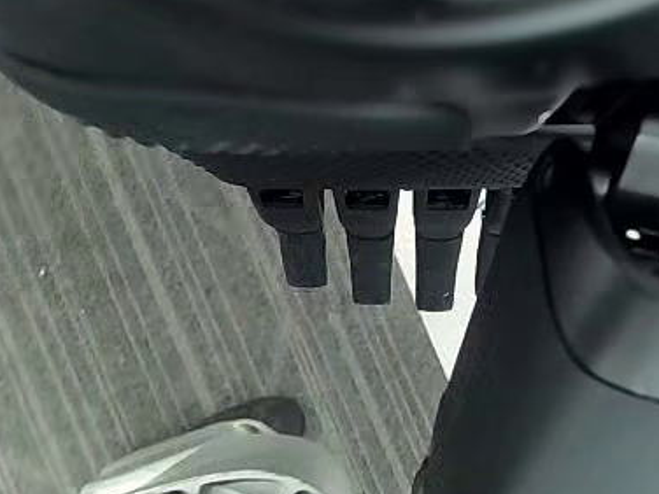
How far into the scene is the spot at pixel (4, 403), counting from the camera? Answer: Around 534 mm
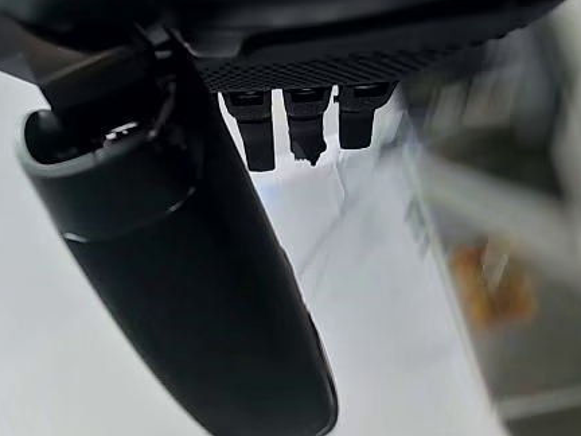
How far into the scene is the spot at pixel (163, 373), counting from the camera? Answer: Around 75 mm
